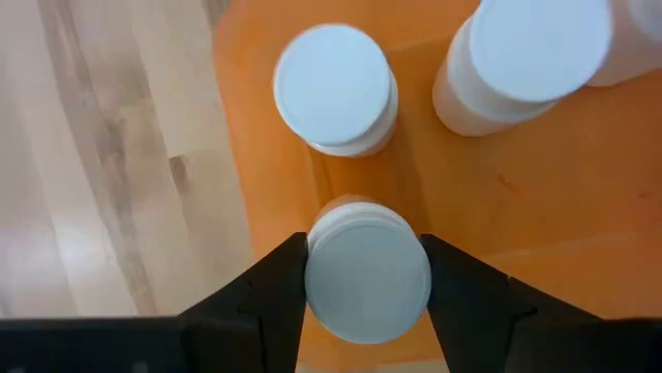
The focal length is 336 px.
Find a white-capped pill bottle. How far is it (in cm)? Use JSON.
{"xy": [368, 281], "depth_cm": 9.8}
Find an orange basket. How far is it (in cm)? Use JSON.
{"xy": [537, 218], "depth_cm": 16.6}
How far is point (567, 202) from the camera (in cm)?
16.3
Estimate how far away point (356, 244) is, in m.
0.097
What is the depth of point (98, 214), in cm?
20.8
